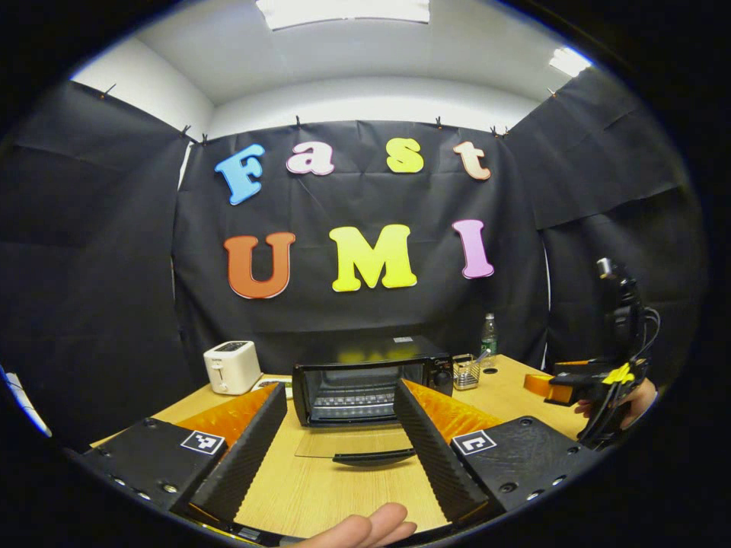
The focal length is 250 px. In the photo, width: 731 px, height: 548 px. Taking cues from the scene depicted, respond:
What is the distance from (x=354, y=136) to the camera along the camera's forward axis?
1104 mm

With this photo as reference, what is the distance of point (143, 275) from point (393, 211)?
3.704ft

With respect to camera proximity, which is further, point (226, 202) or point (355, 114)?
point (355, 114)

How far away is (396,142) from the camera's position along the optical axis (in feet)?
3.668

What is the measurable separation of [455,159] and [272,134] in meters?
1.002

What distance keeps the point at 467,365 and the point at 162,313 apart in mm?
1170

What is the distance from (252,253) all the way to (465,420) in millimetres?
1031

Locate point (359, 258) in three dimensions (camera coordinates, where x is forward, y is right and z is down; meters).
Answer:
(0.996, -0.026, -0.073)

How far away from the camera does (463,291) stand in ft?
3.307

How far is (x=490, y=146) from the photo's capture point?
112.9cm

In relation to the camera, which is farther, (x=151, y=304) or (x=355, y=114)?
(x=355, y=114)

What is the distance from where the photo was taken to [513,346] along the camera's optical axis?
99.0 centimetres

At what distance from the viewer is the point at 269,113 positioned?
1.177m

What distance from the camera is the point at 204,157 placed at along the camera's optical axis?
979mm

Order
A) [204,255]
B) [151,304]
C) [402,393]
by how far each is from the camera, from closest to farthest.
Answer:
[402,393] < [151,304] < [204,255]

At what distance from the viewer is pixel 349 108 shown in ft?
4.007

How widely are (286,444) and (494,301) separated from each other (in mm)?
1037

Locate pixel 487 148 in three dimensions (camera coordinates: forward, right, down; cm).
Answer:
(112.2, 73.9, -83.9)

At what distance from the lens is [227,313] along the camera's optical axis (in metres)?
0.897

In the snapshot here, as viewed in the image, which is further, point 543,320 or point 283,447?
point 543,320

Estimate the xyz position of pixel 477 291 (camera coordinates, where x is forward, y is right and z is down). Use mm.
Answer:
(1019, 507, 88)

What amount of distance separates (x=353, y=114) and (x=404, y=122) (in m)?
0.327

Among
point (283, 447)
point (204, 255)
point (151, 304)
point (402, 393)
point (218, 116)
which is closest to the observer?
point (402, 393)
